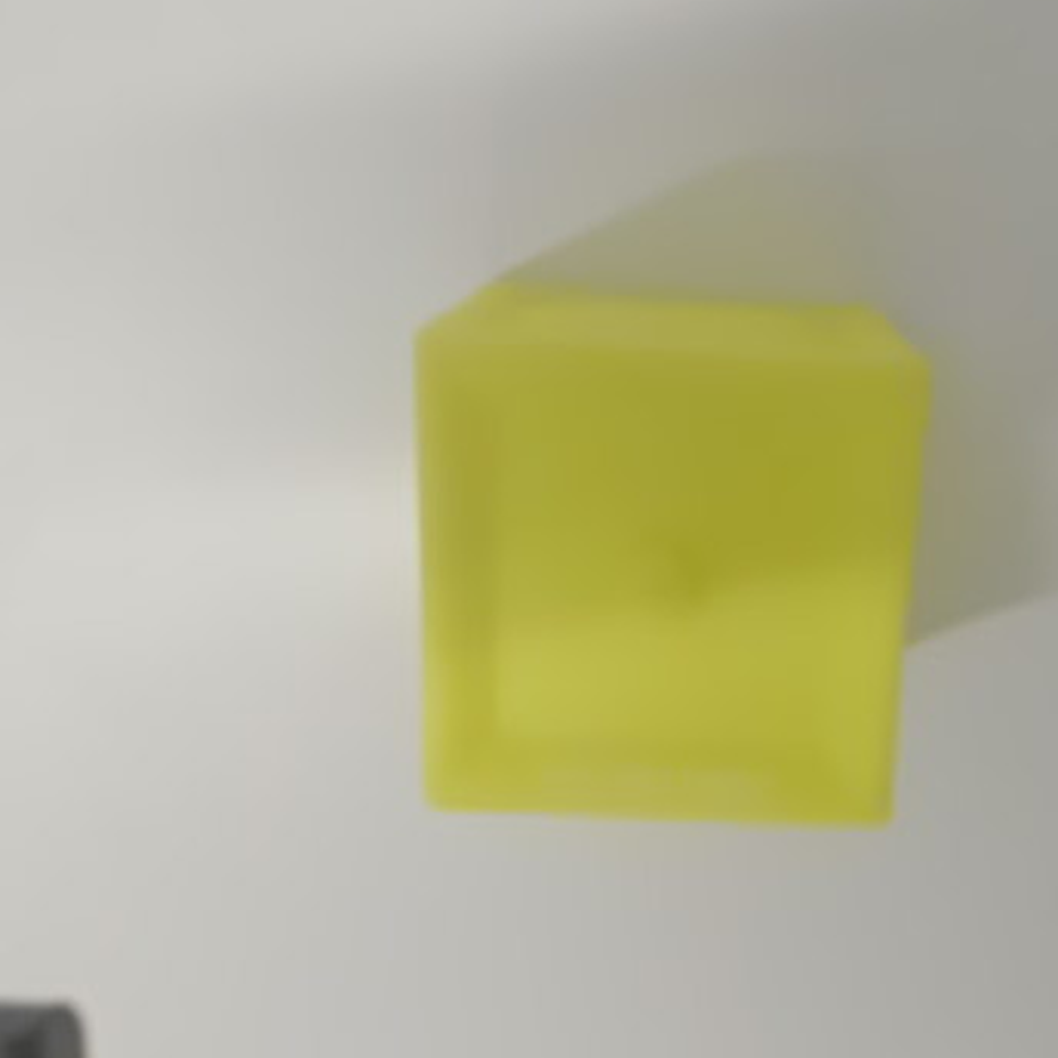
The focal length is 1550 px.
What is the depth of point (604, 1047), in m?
0.245
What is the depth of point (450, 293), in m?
0.207
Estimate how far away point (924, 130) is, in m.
0.201
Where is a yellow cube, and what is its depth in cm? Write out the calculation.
Position in the image: (672, 487)
Edges: (421, 542), (907, 566)
Apparent size = sqrt((907 - 421)^2 + (566 - 542)^2) = 487 px
Real size: about 5.2 cm
Depth = focal length * real size / apparent size = 1550 * 5.2 / 487 = 16.6 cm
